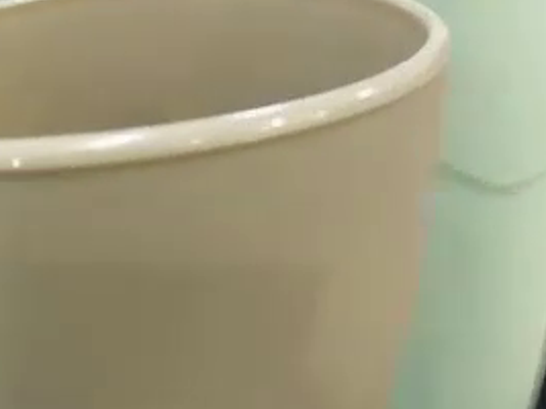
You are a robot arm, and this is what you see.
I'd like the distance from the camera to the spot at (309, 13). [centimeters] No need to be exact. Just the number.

12

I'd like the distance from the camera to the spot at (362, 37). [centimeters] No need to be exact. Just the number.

11

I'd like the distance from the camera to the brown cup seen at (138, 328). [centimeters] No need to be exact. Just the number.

7

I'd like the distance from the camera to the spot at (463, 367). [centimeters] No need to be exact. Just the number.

22

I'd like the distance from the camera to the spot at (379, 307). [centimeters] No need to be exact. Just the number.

8

